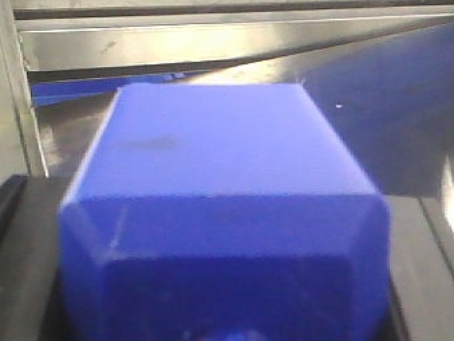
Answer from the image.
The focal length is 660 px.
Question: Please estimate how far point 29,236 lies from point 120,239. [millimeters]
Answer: 27 millimeters

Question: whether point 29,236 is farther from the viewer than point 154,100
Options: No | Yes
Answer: No

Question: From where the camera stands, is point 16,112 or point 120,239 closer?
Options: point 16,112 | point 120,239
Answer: point 120,239

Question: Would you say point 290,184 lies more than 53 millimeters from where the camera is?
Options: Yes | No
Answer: Yes

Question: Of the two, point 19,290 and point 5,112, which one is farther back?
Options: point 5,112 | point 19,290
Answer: point 5,112

